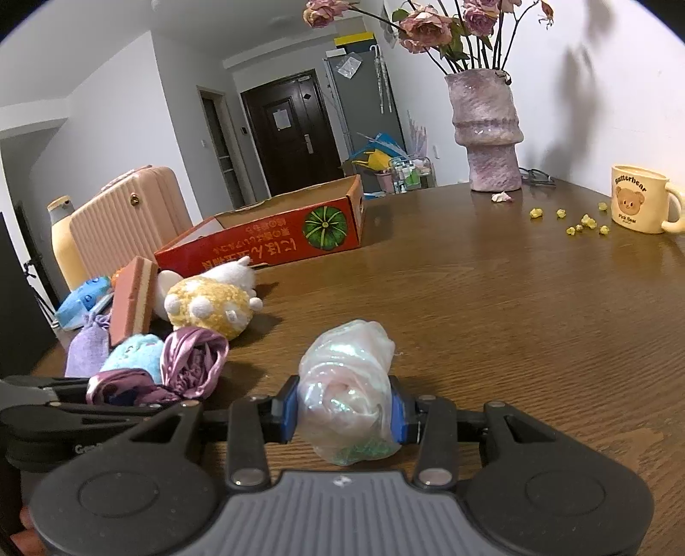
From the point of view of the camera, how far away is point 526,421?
0.08 metres

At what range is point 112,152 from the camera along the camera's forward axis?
2.28 meters

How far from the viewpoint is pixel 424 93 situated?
1.53m

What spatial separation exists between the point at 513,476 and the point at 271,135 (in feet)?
16.78

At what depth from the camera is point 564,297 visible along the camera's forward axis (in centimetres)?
21.7

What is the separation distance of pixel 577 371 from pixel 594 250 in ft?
0.65

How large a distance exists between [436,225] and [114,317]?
443 mm

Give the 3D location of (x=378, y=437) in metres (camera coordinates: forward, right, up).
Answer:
(0.117, 0.014, -0.050)

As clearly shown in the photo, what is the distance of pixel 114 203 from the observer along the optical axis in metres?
0.55

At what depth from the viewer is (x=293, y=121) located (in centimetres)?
415.8

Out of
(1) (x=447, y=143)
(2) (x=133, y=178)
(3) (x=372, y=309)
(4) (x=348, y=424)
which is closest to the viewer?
(4) (x=348, y=424)

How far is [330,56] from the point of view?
2328 mm

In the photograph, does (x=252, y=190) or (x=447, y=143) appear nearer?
(x=447, y=143)

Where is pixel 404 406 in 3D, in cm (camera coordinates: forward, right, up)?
(10.2, 2.0, -3.3)

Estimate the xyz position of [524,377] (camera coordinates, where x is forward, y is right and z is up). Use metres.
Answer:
(0.166, 0.108, -0.041)

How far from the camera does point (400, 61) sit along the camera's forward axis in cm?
176.2

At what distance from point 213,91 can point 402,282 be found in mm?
4253

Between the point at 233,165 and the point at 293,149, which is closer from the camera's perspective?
the point at 233,165

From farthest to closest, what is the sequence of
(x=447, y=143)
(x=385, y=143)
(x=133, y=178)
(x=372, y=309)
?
1. (x=385, y=143)
2. (x=447, y=143)
3. (x=133, y=178)
4. (x=372, y=309)

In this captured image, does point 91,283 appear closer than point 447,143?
Yes

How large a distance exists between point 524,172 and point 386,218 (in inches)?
14.55

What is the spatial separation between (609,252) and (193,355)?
1.337ft

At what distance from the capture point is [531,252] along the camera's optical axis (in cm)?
29.6
